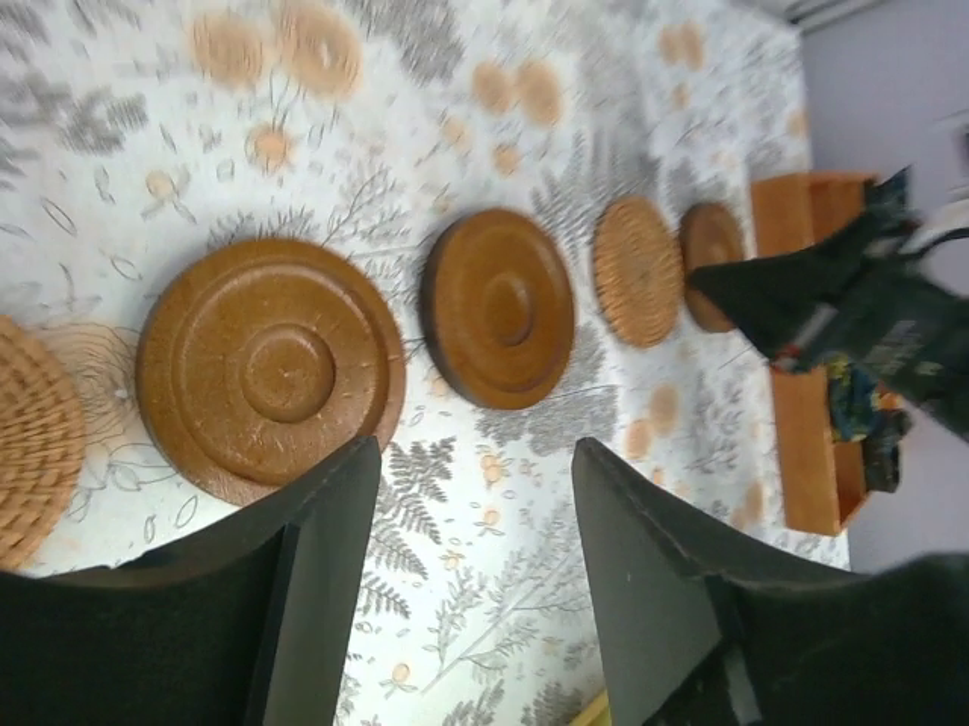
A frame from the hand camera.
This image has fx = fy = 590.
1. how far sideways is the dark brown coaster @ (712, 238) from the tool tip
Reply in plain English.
The side offset from the fingertips to the dark brown coaster @ (712, 238) works out to 18.8 centimeters right.
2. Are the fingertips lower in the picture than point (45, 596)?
No.
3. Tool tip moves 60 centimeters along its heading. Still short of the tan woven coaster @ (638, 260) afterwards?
No.
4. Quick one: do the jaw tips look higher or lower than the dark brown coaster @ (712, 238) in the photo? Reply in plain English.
In the photo, the jaw tips appear lower than the dark brown coaster @ (712, 238).
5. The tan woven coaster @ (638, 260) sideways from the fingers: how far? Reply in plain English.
The lateral move that lines the hand up with the tan woven coaster @ (638, 260) is 10.9 centimeters right.
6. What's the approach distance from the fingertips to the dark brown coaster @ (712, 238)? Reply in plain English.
The fingertips would draw level with the dark brown coaster @ (712, 238) after a forward move of 31.0 centimeters.
